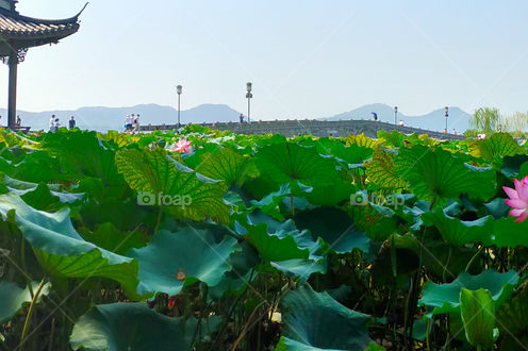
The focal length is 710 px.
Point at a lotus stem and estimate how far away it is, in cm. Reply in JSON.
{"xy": [30, 312], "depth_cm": 204.1}
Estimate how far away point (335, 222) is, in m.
2.500
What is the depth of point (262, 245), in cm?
218.5
